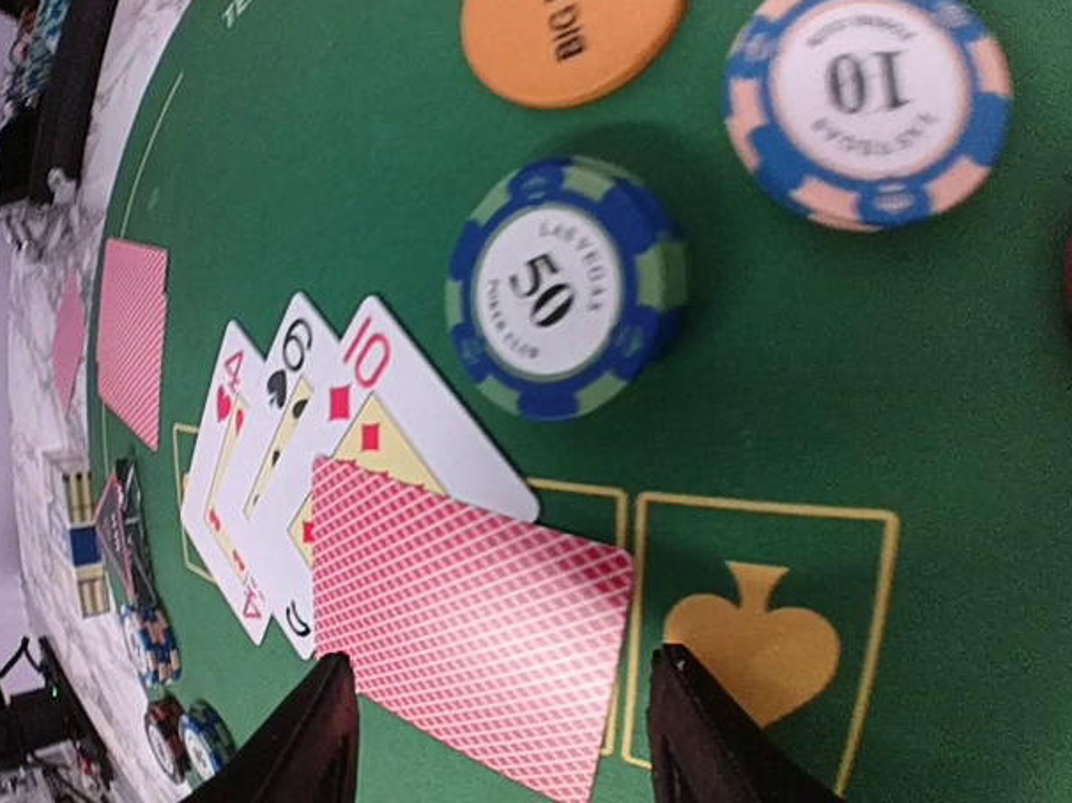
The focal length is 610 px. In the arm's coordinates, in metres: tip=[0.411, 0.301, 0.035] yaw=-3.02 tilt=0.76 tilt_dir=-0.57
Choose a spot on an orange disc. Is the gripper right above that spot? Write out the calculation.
Orange disc: pixel (561, 29)
Where the gripper would land: (563, 643)
Offset right in the picture ≈ 0.006 m
Offset up in the picture ≈ 0.115 m
Picture right, in the arm's axes = (cos(yaw), sin(yaw)) = (cos(-3.02), sin(-3.02)) = (-0.993, -0.121)
Picture up, in the arm's axes = (-sin(yaw), cos(yaw)) = (0.121, -0.993)
Move = offset right * picture right + offset up * picture up = 0.006 * (-0.993, -0.121) + 0.115 * (0.121, -0.993) = (0.008, -0.115) m
Goal = tip + move = (0.411, 0.301) + (0.008, -0.115) = (0.419, 0.186) m
Distance to move = sqrt(0.008^2 + (-0.115)^2) = 0.115 m
Lined up (within 0.02 m)? 0.115 >= 0.02, so no
